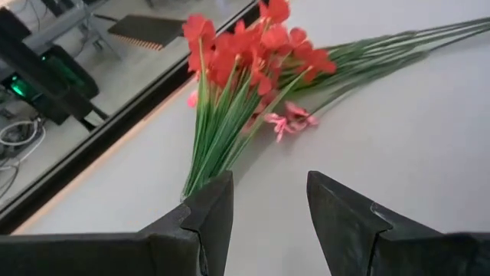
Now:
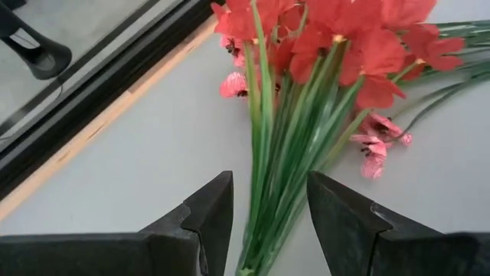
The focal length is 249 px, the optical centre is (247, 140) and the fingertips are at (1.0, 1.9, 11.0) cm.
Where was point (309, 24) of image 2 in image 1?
[220, 52]
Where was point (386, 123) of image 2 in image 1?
[301, 112]
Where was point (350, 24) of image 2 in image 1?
[240, 48]
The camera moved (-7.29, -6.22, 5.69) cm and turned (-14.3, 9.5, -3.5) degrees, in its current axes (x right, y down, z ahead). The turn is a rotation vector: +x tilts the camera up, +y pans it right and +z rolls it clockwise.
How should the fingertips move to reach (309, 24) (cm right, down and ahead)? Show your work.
Same point in image 1: (220, 52)
Lens distortion: small
Without the rotation = (220, 52) rotated by (14.3, -9.5, 3.5) degrees = (179, -34)
Parallax in x = 179 - 309 = -130 px
Pixels from centre = 179 - 247 = -68 px
Depth = (focal length · move right - pixels from centre · move ahead) / parallax = (249 · (-7.29) - (-68) · 5.69) / (-130) = (-1815.21 - (-386.92)) / (-130) = -1428.29 / (-130) = 11.0 cm
Right of the camera = (x - centre x) · depth / focal length = (309 - 247) · 11.0 / 249 = 2.7 cm
Down from the camera = (y - centre y) · depth / focal length = (24 - 140) · 11.0 / 249 = -5.1 cm
From the fingertips = (right, down, depth) - fingertips = (2.7, -5.1, 11.0) - (1.0, 1.9, 11.0) = (1.7, -7.0, 0.0) cm
If I closed now, would that point be between the fingertips? no
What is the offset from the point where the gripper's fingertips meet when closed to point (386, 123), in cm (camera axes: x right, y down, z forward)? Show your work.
Same point in image 1: (301, 112)
Lens distortion: small
Without the rotation = (301, 112) rotated by (14.3, -9.5, 3.5) degrees = (264, 49)
Parallax in x = 264 - 386 = -122 px
Pixels from centre = 264 - 247 = 17 px
Depth = (focal length · move right - pixels from centre · move ahead) / parallax = (249 · (-7.29) - 17 · 5.69) / (-122) = (-1815.21 - 96.73) / (-122) = -1911.94 / (-122) = 15.7 cm
Right of the camera = (x - centre x) · depth / focal length = (386 - 247) · 15.7 / 249 = 8.8 cm
Down from the camera = (y - centre y) · depth / focal length = (123 - 140) · 15.7 / 249 = -1.1 cm
From the fingertips = (right, down, depth) - fingertips = (8.8, -1.1, 15.7) - (1.0, 1.9, 11.0) = (7.8, -3.0, 4.7) cm
If I closed now, would that point be between the fingertips? no
